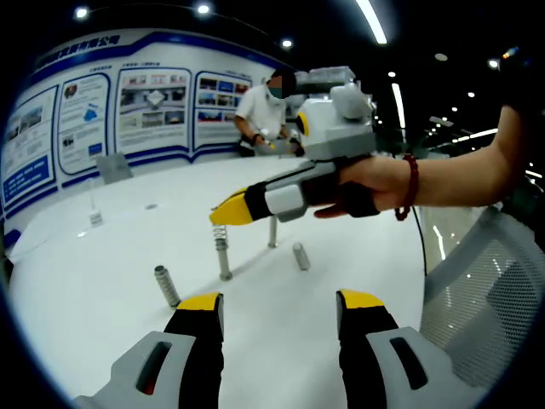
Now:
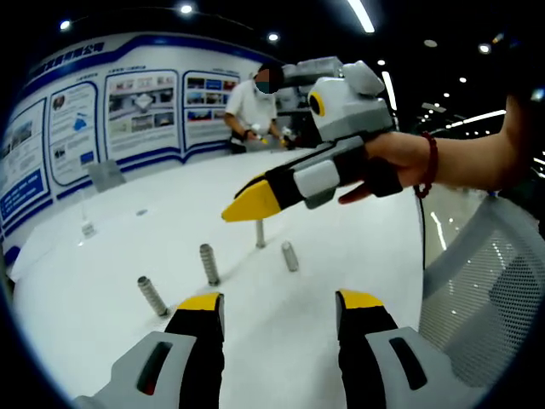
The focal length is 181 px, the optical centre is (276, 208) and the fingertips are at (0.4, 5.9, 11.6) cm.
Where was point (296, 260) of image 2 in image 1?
[307, 260]
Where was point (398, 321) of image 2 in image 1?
[399, 321]
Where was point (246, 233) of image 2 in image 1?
[258, 233]
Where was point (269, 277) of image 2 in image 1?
[279, 275]
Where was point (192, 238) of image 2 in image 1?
[201, 234]
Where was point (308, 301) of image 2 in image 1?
[316, 300]
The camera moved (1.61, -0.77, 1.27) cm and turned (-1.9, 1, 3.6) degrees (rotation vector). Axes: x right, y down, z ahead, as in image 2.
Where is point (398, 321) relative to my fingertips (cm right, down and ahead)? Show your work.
Match in image 1: (399, 321)
Lens distortion: too large to triangulate
Depth: about 13.7 cm
Right of the camera: about 13.7 cm
Down from the camera: about 12.6 cm
From the fingertips = (right, down, depth) - fingertips = (13.7, 12.6, 13.7) - (0.4, 5.9, 11.6) = (13.3, 6.7, 2.1) cm
Would the fingertips close on that exact spot? no
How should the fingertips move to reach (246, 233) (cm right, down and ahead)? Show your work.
Match in image 1: (258, 233)
Lens distortion: small
Without the rotation = (258, 233) rotated by (1.9, -1, -3.6) degrees = (256, 228)
Disparity in x = 256 - 246 = 10 px
Pixels from centre = 256 - 276 = -20 px
Depth = (focal length * move right - pixels from centre * move ahead) / disparity = (181 * 1.61 - (-20) * 1.27) / 10 = (291.41 - (-25.4)) / 10 = 316.81 / 10 = 31.7 cm
Right of the camera = (x - centre x) * depth / focal length = (246 - 276) * 31.7 / 181 = -5.3 cm
Down from the camera = (y - centre y) * depth / focal length = (233 - 208) * 31.7 / 181 = 4.4 cm
From the fingertips = (right, down, depth) - fingertips = (-5.3, 4.4, 31.7) - (0.4, 5.9, 11.6) = (-5.7, -1.5, 20.1) cm
Would the fingertips close on that exact spot? no
